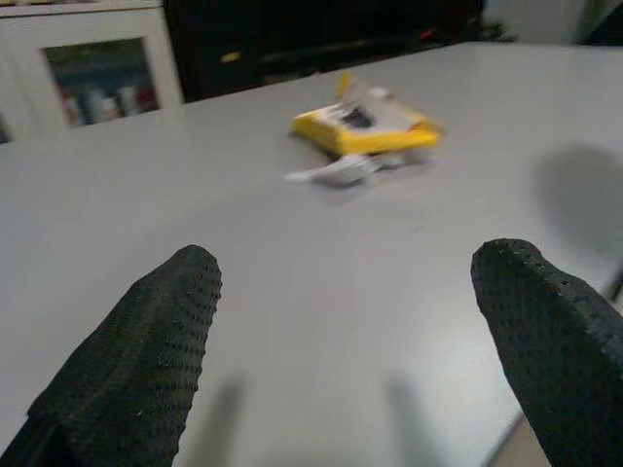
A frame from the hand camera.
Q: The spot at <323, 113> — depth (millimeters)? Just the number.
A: 503
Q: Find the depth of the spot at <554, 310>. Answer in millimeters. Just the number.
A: 68
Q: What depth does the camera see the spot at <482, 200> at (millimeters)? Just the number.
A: 323
